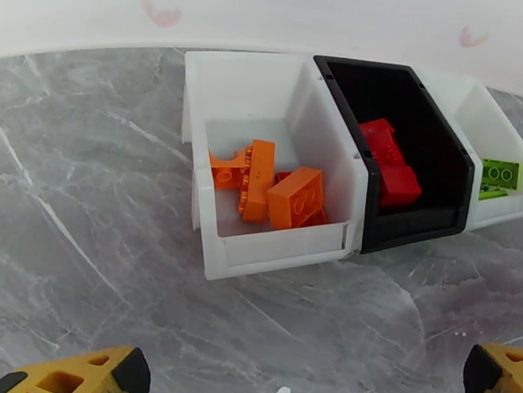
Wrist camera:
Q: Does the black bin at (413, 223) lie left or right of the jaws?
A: Right, judging by the image.
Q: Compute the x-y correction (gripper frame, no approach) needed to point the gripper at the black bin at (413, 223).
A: It's 0.087 m right and 0.080 m down in the gripper's frame.
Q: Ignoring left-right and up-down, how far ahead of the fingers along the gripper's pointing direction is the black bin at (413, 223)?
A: 0.197 m more.
